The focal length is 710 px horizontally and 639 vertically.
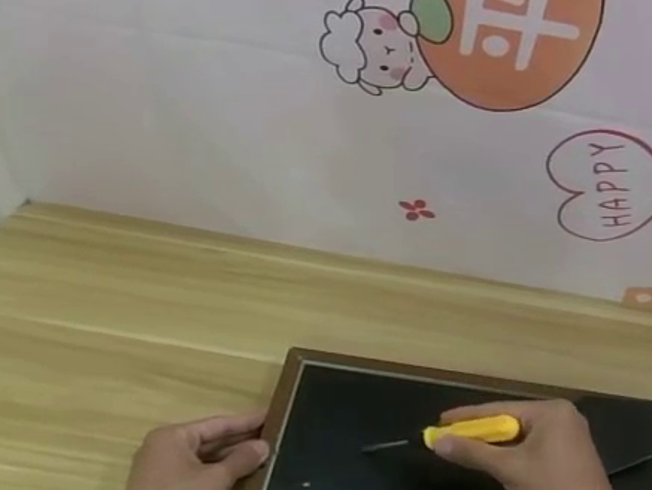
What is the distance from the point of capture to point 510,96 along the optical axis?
0.53 m

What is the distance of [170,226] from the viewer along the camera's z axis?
0.74 metres

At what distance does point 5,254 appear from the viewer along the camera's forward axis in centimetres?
71.2

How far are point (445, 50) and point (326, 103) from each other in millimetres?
113

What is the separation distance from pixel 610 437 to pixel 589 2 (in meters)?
0.37

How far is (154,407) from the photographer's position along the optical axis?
0.59 metres

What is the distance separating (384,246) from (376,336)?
125 millimetres

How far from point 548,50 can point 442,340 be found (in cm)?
28.2

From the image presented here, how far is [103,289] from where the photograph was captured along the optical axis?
0.68 m

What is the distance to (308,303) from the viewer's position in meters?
0.66

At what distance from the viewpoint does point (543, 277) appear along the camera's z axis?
0.69 m

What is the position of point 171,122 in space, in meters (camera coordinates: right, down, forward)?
(-0.129, -0.115, 0.640)

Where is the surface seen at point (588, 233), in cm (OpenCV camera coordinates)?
(24.0, -1.3, 62.4)

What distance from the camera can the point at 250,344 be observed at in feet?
2.07

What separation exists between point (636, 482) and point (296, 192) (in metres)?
0.41

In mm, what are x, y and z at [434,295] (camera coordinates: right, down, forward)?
(105, 54, 678)

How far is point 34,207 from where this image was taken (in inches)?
29.85
